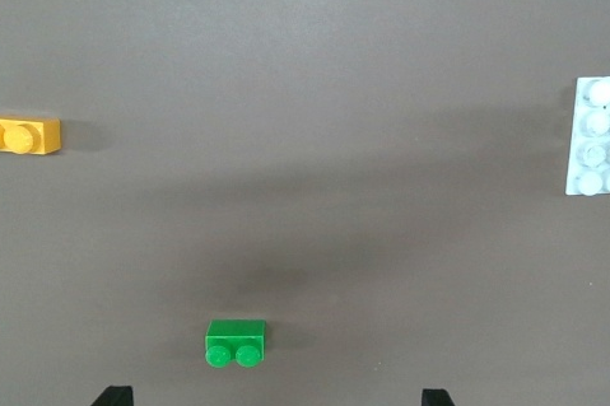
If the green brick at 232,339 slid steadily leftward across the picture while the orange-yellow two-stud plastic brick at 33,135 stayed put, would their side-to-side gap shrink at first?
Yes.
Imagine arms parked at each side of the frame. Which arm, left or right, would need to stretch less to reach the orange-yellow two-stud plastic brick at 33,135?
Left.
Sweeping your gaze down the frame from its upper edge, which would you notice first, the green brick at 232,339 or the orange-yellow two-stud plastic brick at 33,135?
The orange-yellow two-stud plastic brick.
